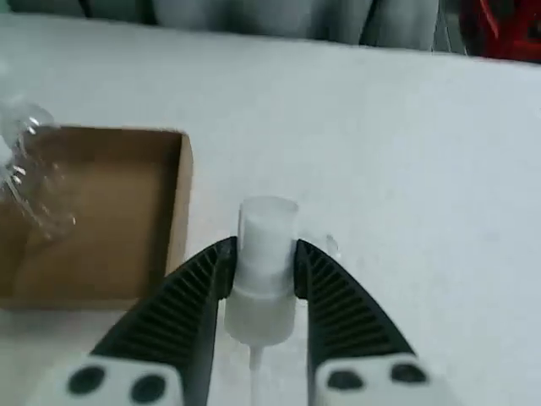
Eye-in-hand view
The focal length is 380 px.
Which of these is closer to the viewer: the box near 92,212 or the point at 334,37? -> box near 92,212
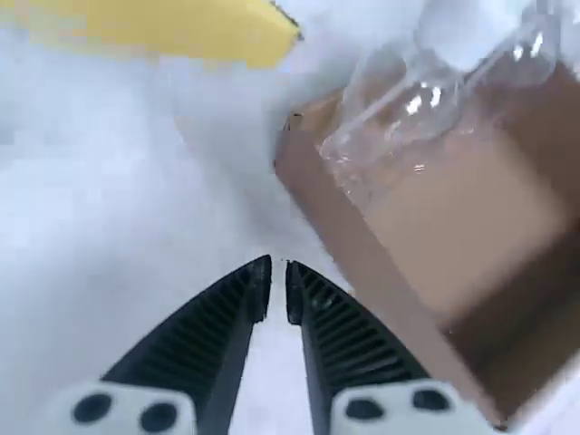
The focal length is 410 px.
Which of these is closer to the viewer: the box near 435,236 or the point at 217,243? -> point at 217,243
